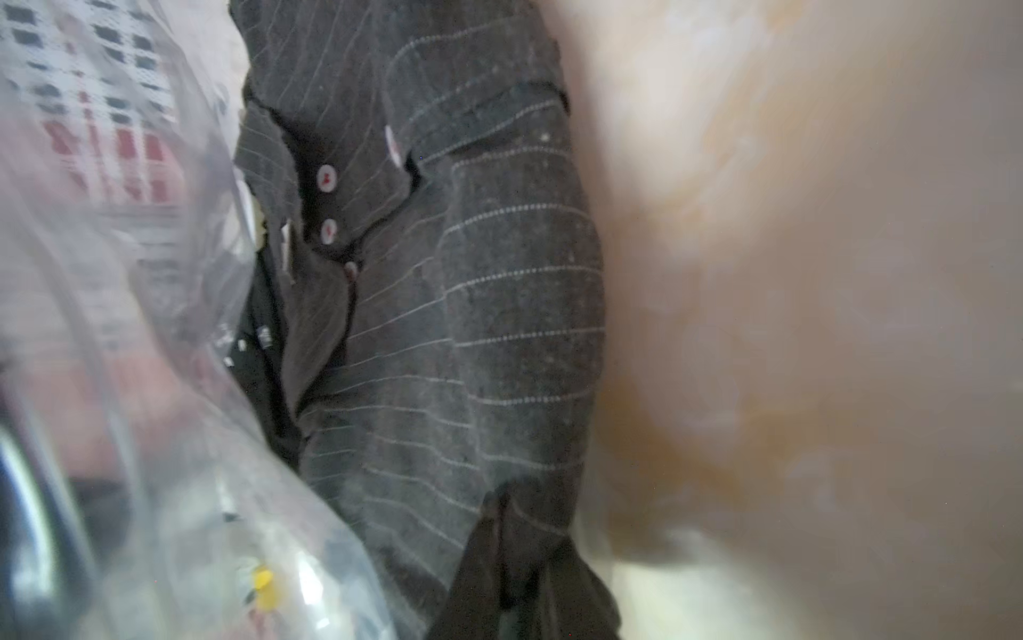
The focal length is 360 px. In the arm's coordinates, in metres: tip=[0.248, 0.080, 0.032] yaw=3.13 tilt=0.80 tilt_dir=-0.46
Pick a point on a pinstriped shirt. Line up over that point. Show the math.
Pinstriped shirt: at (442, 365)
Spot straight below the gripper: (573, 475)
Error right in the picture ≈ -0.037 m
Error up in the picture ≈ 0.031 m
Picture right, in the arm's axes = (cos(yaw), sin(yaw)) = (cos(3.13), sin(3.13)) = (-1.000, 0.012)
Picture up, in the arm's axes = (-sin(yaw), cos(yaw)) = (-0.012, -1.000)
Move = error right × picture right + error up × picture up = -0.037 × (-1.000, 0.012) + 0.031 × (-0.012, -1.000) = (0.037, -0.031) m
Target = tip + move = (0.248, 0.080) + (0.037, -0.031) = (0.285, 0.049) m
Length of the move = √(0.037² + (-0.031)²) = 0.048 m
Lined up before the move (within 0.02 m)? 0.048 ≥ 0.02, so no
